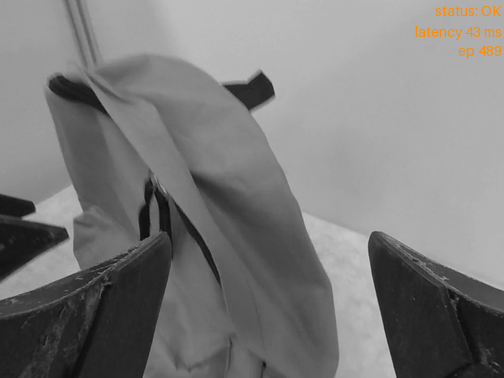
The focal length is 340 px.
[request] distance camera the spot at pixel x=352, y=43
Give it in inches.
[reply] 19.4 inches
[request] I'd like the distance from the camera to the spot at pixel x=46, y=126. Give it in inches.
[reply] 30.2 inches
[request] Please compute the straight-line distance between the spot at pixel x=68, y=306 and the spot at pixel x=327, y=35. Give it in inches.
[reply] 20.6 inches
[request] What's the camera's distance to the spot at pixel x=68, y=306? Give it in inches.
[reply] 3.1 inches
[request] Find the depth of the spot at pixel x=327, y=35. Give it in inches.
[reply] 19.9 inches
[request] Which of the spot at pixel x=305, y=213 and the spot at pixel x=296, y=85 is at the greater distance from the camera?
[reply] The spot at pixel x=305, y=213
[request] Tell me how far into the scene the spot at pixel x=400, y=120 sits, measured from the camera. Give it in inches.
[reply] 20.3 inches
